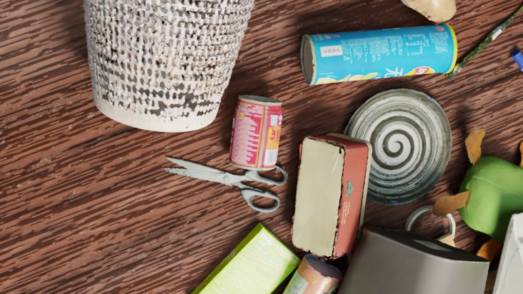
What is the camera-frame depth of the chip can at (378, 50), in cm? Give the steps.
Edge pixels: (300, 60), (458, 48)
True span across the line of sight ≈ 22.1 cm
Apparent span = sqrt((458 - 300)^2 + (60 - 48)^2) = 158 px
Focal length ≈ 660 px
Depth = focal length * true span / apparent span = 660 * 22.1 / 158 = 92.3 cm
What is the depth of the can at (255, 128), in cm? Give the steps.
Edge pixels: (260, 96), (251, 169)
True span across the line of sight ≈ 10.2 cm
Apparent span = sqrt((260 - 251)^2 + (169 - 96)^2) = 74 px
Depth = focal length * true span / apparent span = 660 * 10.2 / 74 = 91.0 cm
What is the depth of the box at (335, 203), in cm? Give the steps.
Edge pixels: (336, 133), (325, 257)
True span across the line of sight ≈ 17.8 cm
Apparent span = sqrt((336 - 325)^2 + (257 - 133)^2) = 124 px
Depth = focal length * true span / apparent span = 660 * 17.8 / 124 = 94.7 cm
